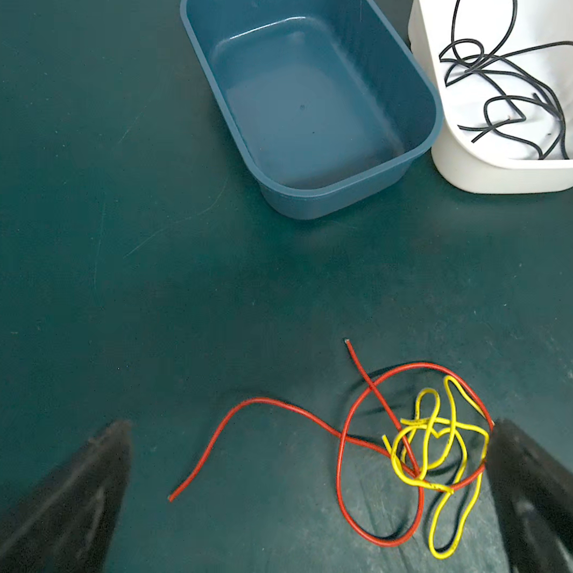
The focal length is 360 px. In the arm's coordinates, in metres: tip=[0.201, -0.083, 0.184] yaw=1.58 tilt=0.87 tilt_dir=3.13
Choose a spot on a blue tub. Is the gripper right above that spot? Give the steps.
Blue tub: pixel (328, 98)
Going straight down, the gripper lands at: (296, 420)
Offset right in the picture ≈ 0.033 m
Offset up in the picture ≈ 0.275 m
Picture right, in the arm's axes = (cos(yaw), sin(yaw)) = (cos(1.58), sin(1.58)) = (-0.009, 1.000)
Picture up, in the arm's axes = (-sin(yaw), cos(yaw)) = (-1.000, -0.009)
Move = offset right · picture right + offset up · picture up = 0.033 · (-0.009, 1.000) + 0.275 · (-1.000, -0.009) = (-0.275, 0.031) m
Target = tip + move = (0.201, -0.083) + (-0.275, 0.031) = (-0.074, -0.052) m
Length of the move = √((-0.275)² + 0.031²) = 0.277 m
Lined up (within 0.02 m)? 0.277 ≥ 0.02, so no
